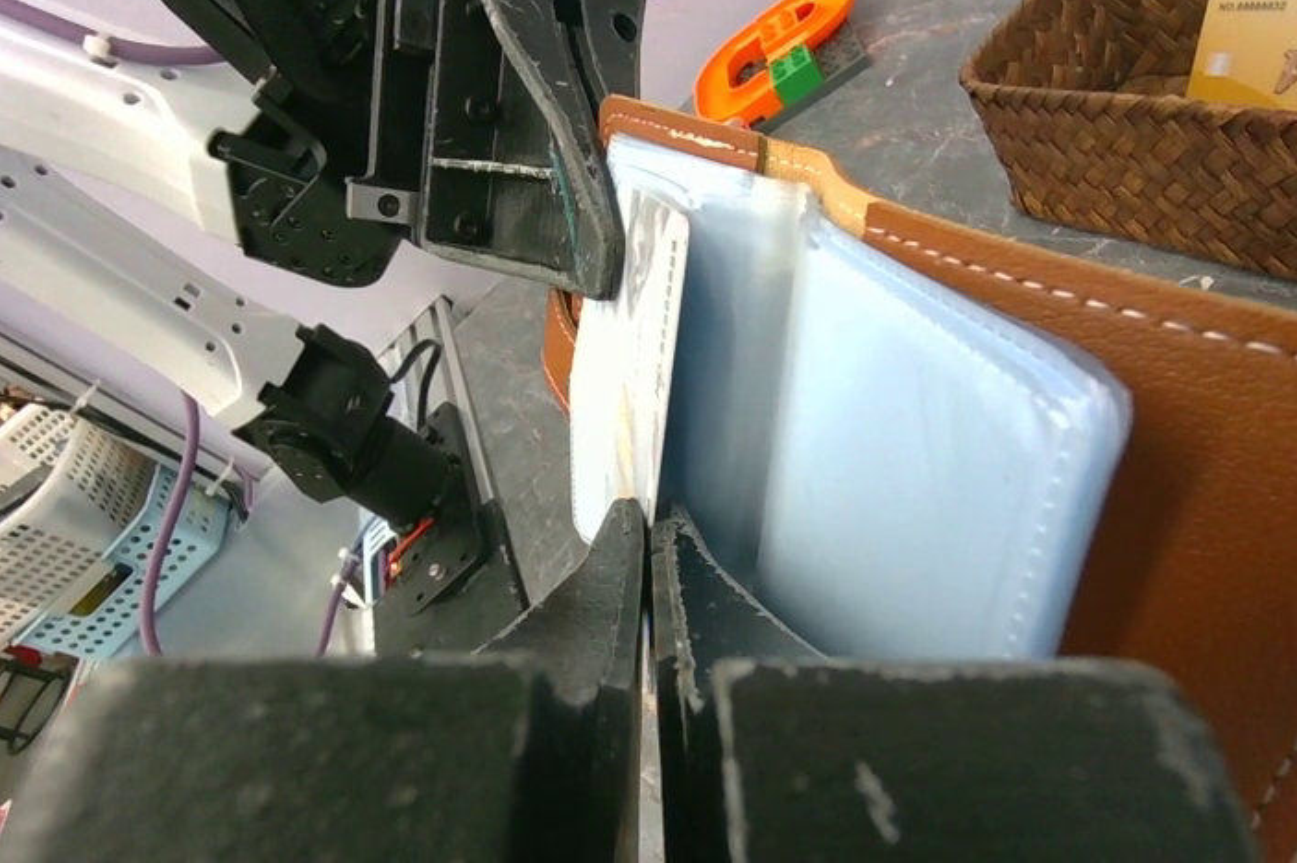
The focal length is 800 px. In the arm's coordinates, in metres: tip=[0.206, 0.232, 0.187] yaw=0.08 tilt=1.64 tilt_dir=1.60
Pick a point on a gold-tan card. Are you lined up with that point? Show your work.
Gold-tan card: pixel (1290, 37)
Going straight down, the gripper lands at: (980, 789)
Error right in the image: about 0.199 m
Error up in the image: about 0.223 m
Image right, in the arm's axes = (cos(yaw), sin(yaw)) = (cos(0.08), sin(0.08)) = (0.997, 0.080)
Image up, in the arm's axes = (-sin(yaw), cos(yaw)) = (-0.080, 0.997)
Move = error right * image right + error up * image up = 0.199 * (0.997, 0.080) + 0.223 * (-0.080, 0.997) = (0.181, 0.238) m
New position = tip + move = (0.206, 0.232) + (0.181, 0.238) = (0.387, 0.470) m
Length of the move = sqrt(0.181^2 + 0.238^2) = 0.299 m
Lined up (within 0.02 m)? 0.299 >= 0.02, so no
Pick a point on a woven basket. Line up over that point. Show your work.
Woven basket: pixel (1290, 194)
Going straight down, the gripper lands at: (980, 789)
Error right in the image: about 0.157 m
Error up in the image: about 0.133 m
Image right, in the arm's axes = (cos(yaw), sin(yaw)) = (cos(0.08), sin(0.08)) = (0.997, 0.080)
Image up, in the arm's axes = (-sin(yaw), cos(yaw)) = (-0.080, 0.997)
Move = error right * image right + error up * image up = 0.157 * (0.997, 0.080) + 0.133 * (-0.080, 0.997) = (0.146, 0.145) m
New position = tip + move = (0.206, 0.232) + (0.146, 0.145) = (0.352, 0.377) m
Length of the move = sqrt(0.146^2 + 0.145^2) = 0.206 m
Lined up already (within 0.02 m)? 0.206 >= 0.02, so no
